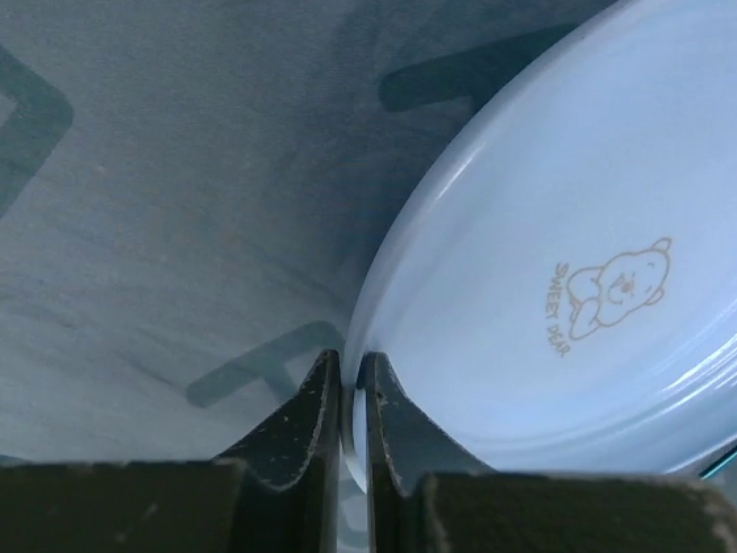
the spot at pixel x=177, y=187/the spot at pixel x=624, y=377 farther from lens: the spot at pixel x=624, y=377
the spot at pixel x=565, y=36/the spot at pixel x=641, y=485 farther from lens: the spot at pixel x=565, y=36
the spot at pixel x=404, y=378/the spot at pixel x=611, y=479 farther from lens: the spot at pixel x=404, y=378
